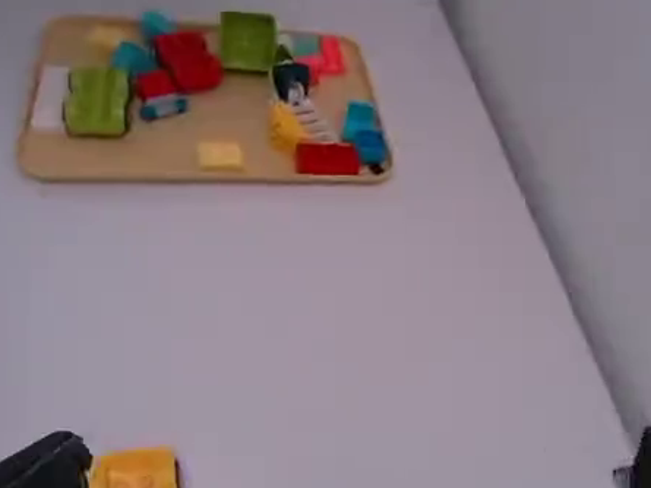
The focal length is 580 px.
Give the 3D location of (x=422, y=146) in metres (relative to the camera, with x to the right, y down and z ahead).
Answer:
(0.115, -0.116, 0.680)

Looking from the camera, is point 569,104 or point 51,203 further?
point 569,104

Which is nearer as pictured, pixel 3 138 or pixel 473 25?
pixel 3 138

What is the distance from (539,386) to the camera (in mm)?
504

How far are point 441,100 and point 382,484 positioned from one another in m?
0.496

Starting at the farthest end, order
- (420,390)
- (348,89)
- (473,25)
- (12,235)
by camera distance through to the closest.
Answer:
(473,25) → (348,89) → (12,235) → (420,390)

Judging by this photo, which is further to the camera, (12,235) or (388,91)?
(388,91)

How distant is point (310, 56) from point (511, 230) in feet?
1.089

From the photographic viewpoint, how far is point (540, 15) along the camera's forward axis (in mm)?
657

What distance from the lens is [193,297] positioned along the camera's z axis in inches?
19.94

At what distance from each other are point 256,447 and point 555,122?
46.9cm

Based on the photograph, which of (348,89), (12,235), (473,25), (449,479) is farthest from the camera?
(473,25)

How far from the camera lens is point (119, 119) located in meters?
0.593

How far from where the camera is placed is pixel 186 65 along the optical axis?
65.8 cm

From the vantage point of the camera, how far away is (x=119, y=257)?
0.520 m

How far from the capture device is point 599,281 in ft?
1.836

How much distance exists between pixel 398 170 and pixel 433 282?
153 mm

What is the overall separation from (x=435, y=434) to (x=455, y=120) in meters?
0.414

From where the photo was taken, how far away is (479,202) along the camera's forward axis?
2.092 feet

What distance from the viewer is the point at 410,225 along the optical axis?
598 millimetres

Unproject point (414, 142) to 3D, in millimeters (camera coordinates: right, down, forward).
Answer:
(107, -121, 682)

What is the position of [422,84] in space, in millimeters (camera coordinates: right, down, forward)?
(129, -213, 758)

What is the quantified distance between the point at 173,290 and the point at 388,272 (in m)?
0.200
